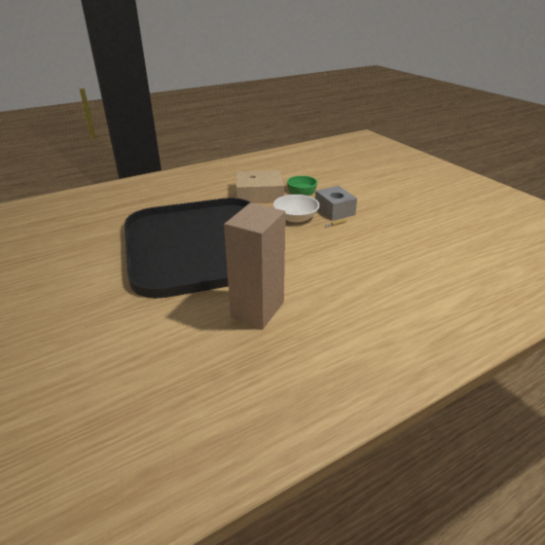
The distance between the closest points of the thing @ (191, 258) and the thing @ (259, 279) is 3.0 centimetres.
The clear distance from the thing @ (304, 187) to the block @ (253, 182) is 1.4 centimetres.
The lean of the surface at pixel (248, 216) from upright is 90°.
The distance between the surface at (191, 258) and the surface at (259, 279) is 25.7 centimetres.
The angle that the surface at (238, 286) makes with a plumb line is 0°.
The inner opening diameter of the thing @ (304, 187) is 6.9 centimetres.
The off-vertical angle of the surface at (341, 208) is 0°.
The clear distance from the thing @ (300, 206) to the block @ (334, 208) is 1.3 centimetres.
